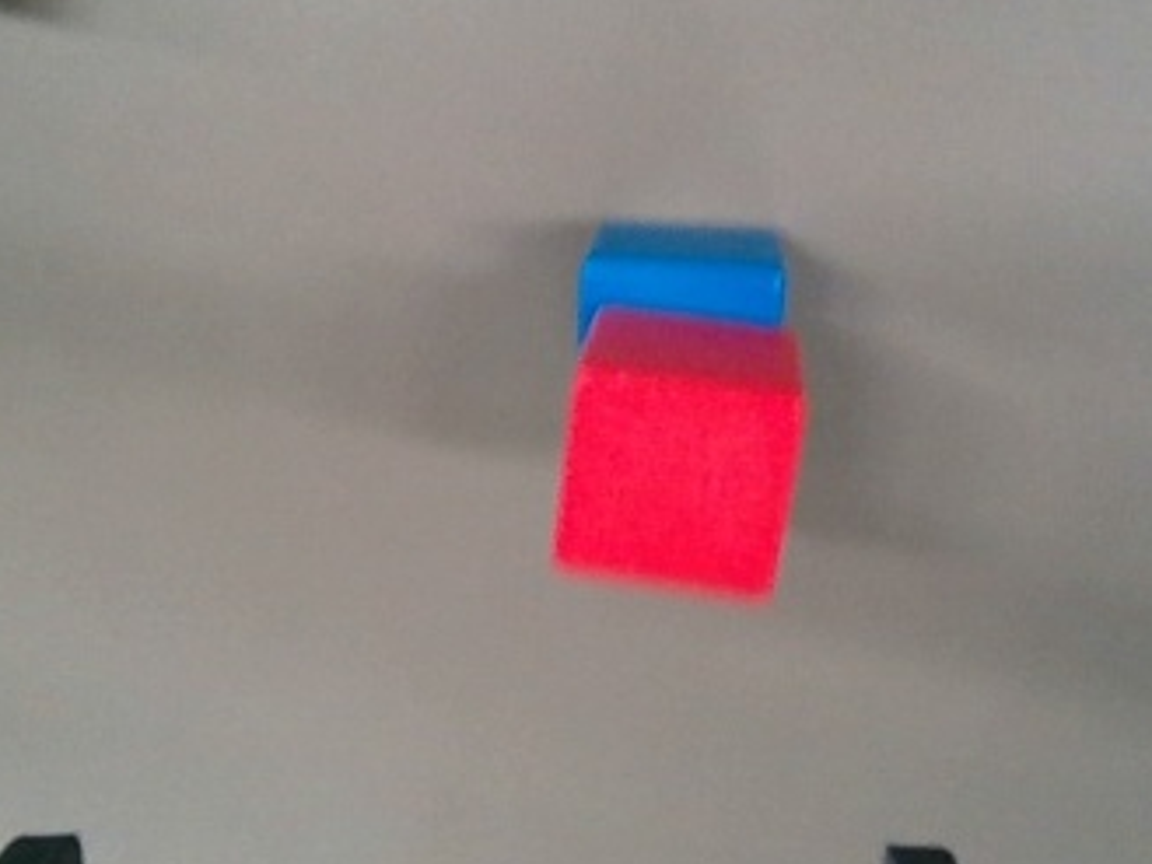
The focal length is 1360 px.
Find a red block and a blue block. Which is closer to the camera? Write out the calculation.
Red block: at (681, 449), depth ≈ 27.5 cm
Blue block: at (688, 278), depth ≈ 32.9 cm
Depths: 27.5 < 32.9
Answer: red block
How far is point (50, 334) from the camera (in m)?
0.400
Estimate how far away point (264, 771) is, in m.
0.441
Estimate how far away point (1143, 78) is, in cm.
34.7
